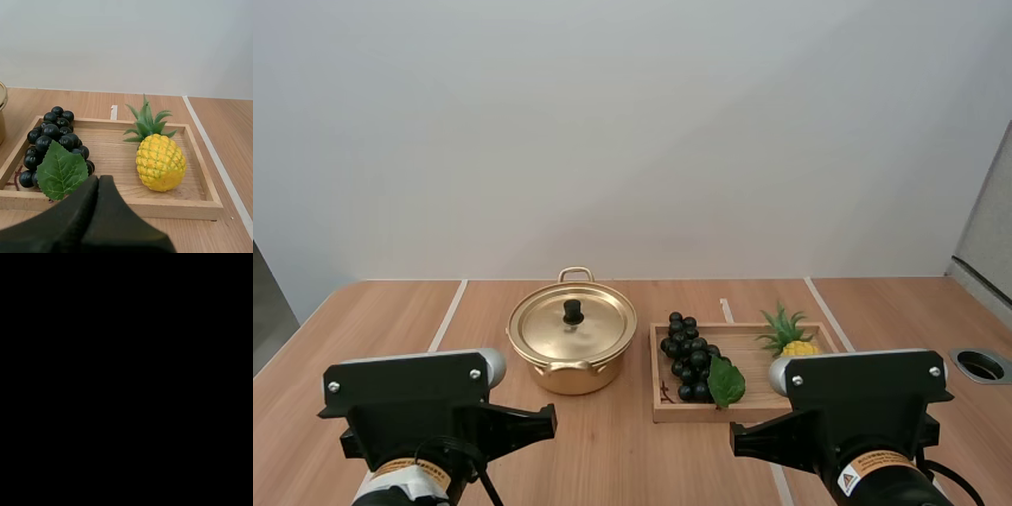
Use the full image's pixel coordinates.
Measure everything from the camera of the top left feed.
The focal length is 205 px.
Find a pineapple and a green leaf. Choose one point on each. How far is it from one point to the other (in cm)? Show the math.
Pineapple: pixel (160, 158), depth ≈ 22.2 cm
Green leaf: pixel (62, 170), depth ≈ 21.8 cm
Gap in the image plane ≈ 10.7 cm
Depth gap = 22.2 - 21.8 = 0.4 cm
Total distance = sqrt(gap in the image plane^2 + depth gap^2) = sqrt(10.7^2 + 0.4^2) = 10.7 cm
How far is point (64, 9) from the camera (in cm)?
38.2
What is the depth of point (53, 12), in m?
0.385
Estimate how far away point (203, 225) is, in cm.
22.9
